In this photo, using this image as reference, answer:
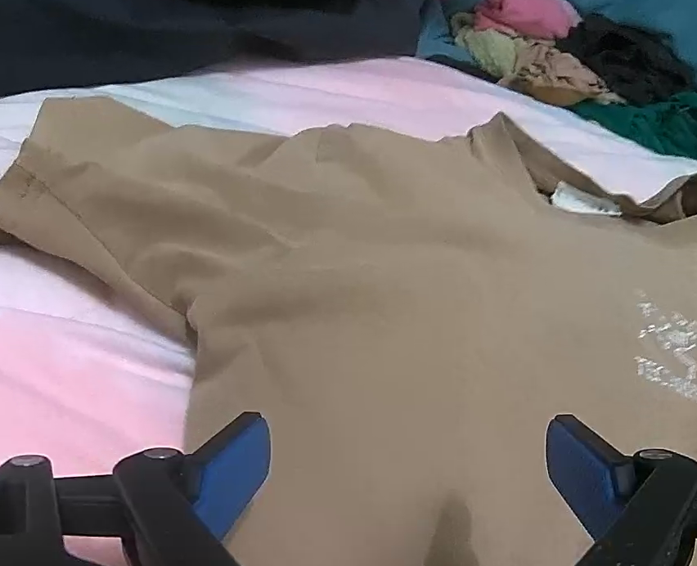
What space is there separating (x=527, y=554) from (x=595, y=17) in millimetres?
1394

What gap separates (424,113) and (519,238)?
20.1 centimetres

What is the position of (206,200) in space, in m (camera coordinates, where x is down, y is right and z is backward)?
(-0.036, -0.062, -0.260)

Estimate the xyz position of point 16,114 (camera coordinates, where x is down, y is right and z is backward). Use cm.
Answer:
(-10.5, -21.5, -33.7)

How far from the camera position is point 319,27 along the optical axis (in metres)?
0.472

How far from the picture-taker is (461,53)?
1.262 m

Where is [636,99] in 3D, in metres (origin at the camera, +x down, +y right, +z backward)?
(-0.404, 0.620, -1.176)

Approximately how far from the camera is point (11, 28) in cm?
33.9

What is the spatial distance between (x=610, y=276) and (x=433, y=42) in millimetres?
1121

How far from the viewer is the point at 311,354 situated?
0.232 m

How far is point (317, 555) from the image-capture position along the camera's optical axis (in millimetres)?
180

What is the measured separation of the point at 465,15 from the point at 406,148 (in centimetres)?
108.7

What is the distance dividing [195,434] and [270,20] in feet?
1.147

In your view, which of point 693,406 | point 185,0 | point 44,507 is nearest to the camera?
point 44,507

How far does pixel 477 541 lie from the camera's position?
0.196m

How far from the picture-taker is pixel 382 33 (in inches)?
20.88

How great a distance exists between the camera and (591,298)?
0.989 feet

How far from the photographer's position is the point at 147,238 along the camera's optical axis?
0.244m

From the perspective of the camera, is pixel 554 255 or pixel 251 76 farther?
pixel 251 76

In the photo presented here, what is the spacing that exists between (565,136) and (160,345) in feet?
1.480

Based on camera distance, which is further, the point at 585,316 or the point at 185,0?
the point at 185,0

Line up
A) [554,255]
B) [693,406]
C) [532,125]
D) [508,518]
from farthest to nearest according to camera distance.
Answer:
1. [532,125]
2. [554,255]
3. [693,406]
4. [508,518]

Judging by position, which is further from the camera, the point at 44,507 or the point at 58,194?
the point at 58,194
